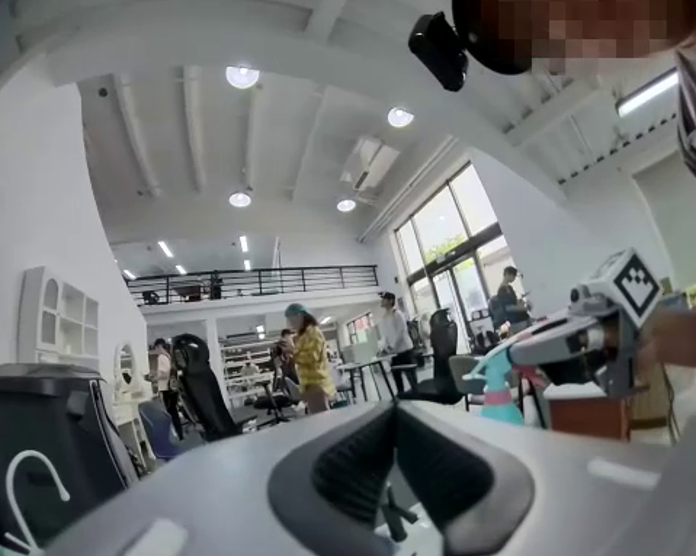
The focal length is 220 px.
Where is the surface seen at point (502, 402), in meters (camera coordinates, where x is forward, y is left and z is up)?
(0.180, -0.165, -0.138)

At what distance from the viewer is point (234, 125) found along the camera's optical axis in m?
4.488

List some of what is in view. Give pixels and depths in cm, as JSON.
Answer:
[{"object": "bottle", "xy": [500, 395], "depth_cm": 18.3}]

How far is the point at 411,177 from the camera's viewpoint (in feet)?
16.787

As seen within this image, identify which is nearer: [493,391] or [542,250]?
[493,391]

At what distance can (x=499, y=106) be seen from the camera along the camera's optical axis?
1.368 m

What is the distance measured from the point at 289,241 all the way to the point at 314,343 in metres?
5.629

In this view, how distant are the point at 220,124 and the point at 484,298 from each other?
23.958 ft

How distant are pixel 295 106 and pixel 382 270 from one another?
5.262 m

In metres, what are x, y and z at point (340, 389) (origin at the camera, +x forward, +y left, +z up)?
(2.866, 0.139, -1.561)

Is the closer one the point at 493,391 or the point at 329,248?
the point at 493,391

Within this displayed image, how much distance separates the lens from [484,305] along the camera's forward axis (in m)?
4.325

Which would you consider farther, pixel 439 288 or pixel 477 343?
pixel 439 288

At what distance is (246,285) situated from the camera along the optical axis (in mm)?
6279

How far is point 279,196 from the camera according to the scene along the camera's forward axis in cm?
680.9

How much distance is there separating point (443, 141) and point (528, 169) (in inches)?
113.61

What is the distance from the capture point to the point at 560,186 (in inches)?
92.58

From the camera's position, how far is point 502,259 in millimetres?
3903
